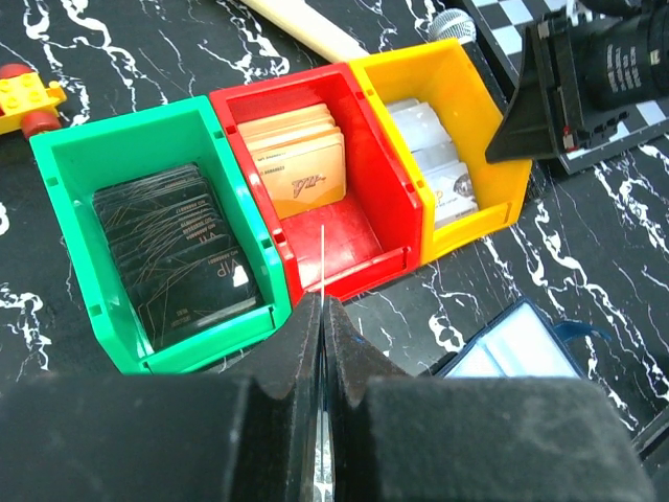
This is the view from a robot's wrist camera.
[request] How much distance separates the camera from point x=450, y=293?
A: 392 millimetres
B: 794 millimetres
[reply] A
[request] What's the camera's distance to point x=666, y=290?
A: 192 millimetres
B: 458 millimetres
C: 125 millimetres
D: 297 millimetres
[reply] B
[request] Compute the depth of point x=90, y=60 in camera coordinates.
A: 188 millimetres
B: 372 millimetres
C: 735 millimetres
[reply] B
